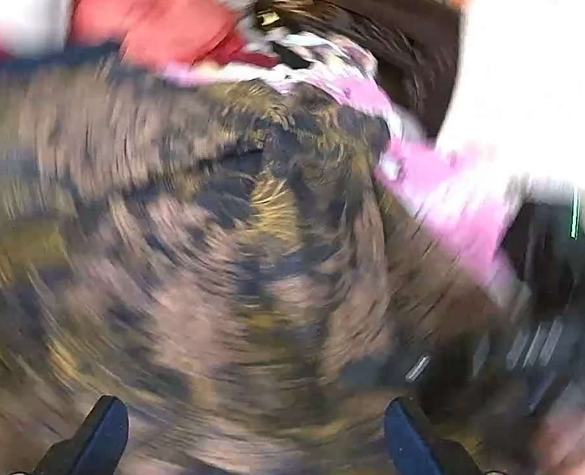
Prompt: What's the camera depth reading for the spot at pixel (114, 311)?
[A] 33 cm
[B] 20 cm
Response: B

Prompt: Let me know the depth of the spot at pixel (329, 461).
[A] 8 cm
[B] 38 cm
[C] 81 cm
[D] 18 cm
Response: D

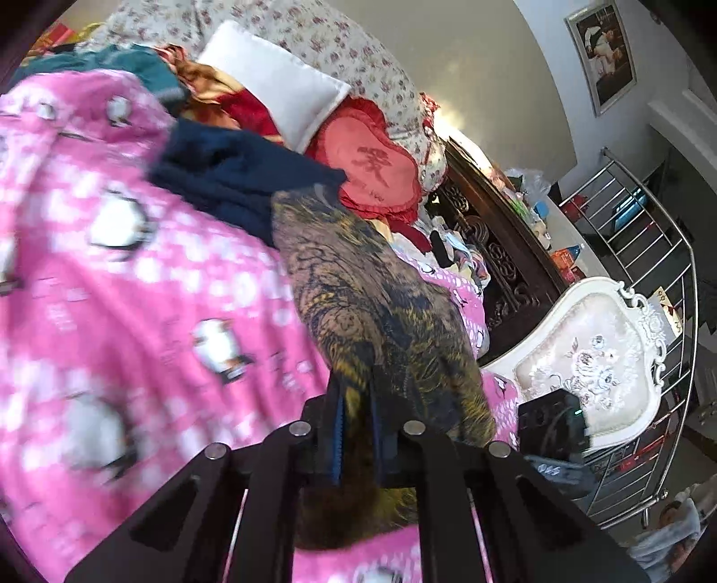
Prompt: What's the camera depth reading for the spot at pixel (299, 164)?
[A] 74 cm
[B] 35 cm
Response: B

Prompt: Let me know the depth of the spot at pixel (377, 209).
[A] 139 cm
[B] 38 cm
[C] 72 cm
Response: C

